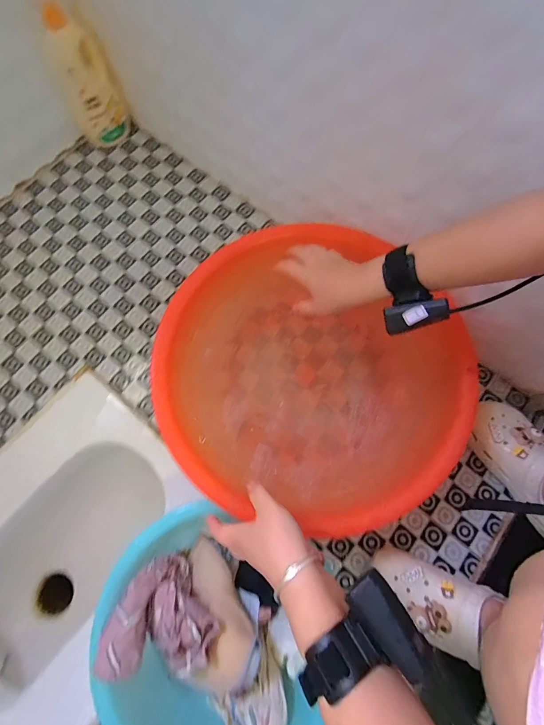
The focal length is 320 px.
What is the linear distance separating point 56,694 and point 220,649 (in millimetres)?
376

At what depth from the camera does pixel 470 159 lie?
1.177 feet

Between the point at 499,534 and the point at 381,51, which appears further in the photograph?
the point at 499,534

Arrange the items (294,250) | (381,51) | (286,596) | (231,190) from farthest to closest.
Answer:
(231,190) → (294,250) → (381,51) → (286,596)

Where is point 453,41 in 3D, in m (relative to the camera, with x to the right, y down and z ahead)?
(0.160, -0.282, 0.284)

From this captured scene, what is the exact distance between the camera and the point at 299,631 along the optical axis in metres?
0.260

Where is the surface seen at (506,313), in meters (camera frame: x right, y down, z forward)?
(0.339, -0.071, 0.468)

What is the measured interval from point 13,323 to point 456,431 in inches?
31.00

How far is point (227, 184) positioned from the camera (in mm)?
677

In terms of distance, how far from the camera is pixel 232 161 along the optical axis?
61.0 cm

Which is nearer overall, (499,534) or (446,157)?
(446,157)

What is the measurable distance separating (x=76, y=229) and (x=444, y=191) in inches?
26.87

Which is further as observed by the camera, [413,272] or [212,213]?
[212,213]

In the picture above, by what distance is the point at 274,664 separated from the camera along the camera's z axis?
0.430 meters

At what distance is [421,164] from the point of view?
395 mm

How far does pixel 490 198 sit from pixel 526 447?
0.361m

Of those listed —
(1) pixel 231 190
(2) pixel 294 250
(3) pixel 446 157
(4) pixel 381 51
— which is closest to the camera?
(4) pixel 381 51

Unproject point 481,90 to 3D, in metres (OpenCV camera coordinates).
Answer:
(0.191, -0.248, 0.295)

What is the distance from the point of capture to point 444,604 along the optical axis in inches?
16.89

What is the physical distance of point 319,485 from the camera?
1.581 ft

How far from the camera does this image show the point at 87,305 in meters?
0.630

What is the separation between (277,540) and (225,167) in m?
0.653

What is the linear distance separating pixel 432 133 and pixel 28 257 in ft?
2.418
